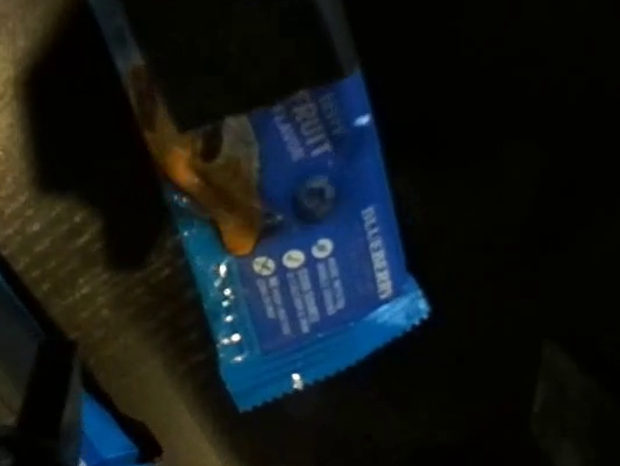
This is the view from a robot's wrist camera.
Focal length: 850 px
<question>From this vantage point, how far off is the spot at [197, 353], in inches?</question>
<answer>8.1 inches</answer>
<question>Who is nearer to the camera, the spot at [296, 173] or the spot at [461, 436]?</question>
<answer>the spot at [296, 173]</answer>
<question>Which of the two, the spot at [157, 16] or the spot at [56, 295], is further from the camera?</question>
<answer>the spot at [56, 295]</answer>
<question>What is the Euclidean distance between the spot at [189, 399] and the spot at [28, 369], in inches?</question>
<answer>1.7 inches</answer>
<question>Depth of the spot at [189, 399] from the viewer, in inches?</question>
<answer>8.3 inches</answer>
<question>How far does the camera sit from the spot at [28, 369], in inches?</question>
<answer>7.3 inches</answer>
